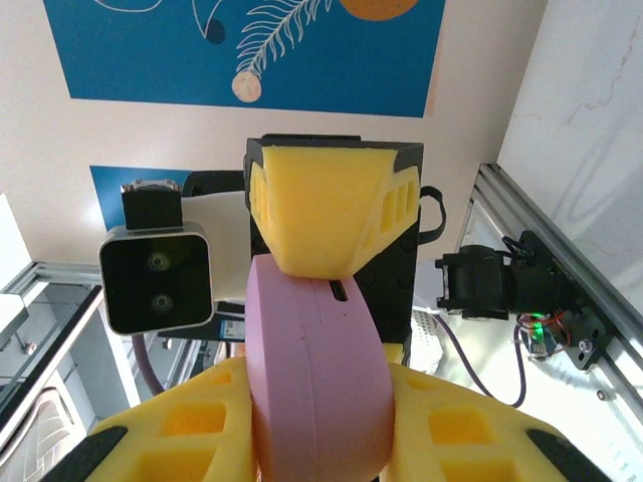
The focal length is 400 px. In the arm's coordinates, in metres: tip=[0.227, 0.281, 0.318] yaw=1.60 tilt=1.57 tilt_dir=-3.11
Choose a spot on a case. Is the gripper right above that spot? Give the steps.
Case: pixel (313, 351)
Going straight down, the gripper lands: right of the image
Gap right in the image: about 0.021 m (measured in the arm's xy plane; from this camera angle, the point appears left of the landing spot)
Gap up in the image: about -0.013 m
Image right, in the arm's axes = (cos(yaw), sin(yaw)) = (cos(1.60), sin(1.60)) = (-0.029, 1.000)
Image up, in the arm's axes = (-sin(yaw), cos(yaw)) = (-1.000, -0.029)
Move = gap right * image right + gap up * image up = 0.021 * (-0.029, 1.000) + (-0.013) * (-1.000, -0.029) = (0.012, 0.021) m
New position = tip + move = (0.227, 0.281) + (0.012, 0.021) = (0.239, 0.302) m
Length of the move = sqrt(0.012^2 + 0.021^2) = 0.024 m
Lined up (within 0.02 m)? 0.024 >= 0.02, so no
